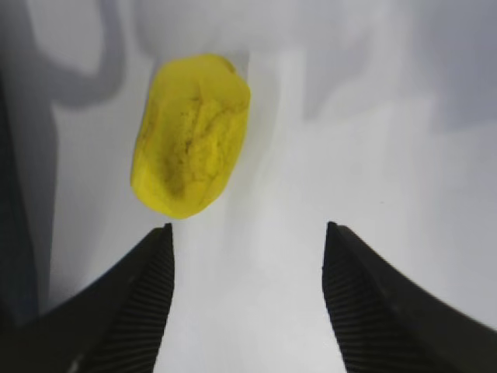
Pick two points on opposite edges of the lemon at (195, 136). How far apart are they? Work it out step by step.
True span ≈ 3.9 cm
Edges: (142, 122), (241, 148)
Span in pixels = √((241 − 142)² + (148 − 122)²) = 102 px
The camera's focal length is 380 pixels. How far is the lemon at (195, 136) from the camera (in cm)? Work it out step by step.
Depth = focal length × true span ÷ span in pixels = 380 × 3.9 ÷ 102 = 14.5 cm
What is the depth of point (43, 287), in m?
0.214
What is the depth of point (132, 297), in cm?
8.3
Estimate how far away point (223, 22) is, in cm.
17.2
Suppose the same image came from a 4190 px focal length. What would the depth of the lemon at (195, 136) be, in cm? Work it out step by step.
Depth = focal length × true span ÷ span in pixels = 4190 × 3.9 ÷ 102 = 160.2 cm
